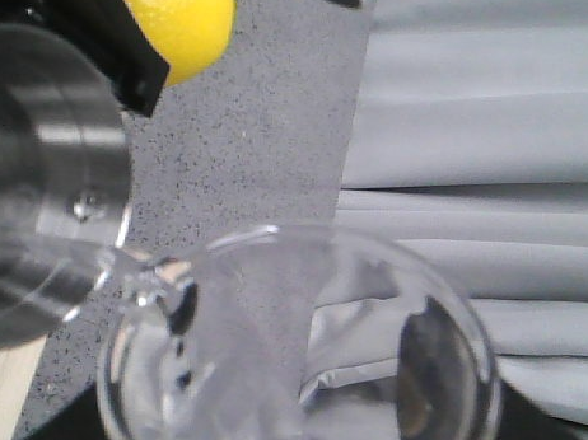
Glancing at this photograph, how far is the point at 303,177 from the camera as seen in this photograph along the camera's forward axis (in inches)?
20.63

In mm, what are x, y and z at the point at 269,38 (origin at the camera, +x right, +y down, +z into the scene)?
(-18, -133, 454)

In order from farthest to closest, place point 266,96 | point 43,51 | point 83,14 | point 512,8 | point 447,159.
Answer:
point 512,8 → point 447,159 → point 266,96 → point 83,14 → point 43,51

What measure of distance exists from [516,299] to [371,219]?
0.474ft

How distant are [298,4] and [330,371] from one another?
43.7cm

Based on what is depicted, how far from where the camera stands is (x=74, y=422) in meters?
0.081

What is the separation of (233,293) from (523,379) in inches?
16.45

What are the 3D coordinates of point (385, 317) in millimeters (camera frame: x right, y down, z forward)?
(15, 16, 101)

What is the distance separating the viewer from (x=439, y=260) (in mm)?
534

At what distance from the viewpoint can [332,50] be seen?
568 mm

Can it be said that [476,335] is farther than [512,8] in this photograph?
No

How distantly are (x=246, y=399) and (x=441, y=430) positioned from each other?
32 millimetres

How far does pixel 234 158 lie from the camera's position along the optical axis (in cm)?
41.7

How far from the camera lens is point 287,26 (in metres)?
0.479

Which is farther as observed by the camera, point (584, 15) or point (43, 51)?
point (584, 15)

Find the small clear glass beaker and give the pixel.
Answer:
(298,385)

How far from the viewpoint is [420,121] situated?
0.605 meters

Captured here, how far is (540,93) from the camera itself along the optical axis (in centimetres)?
56.7
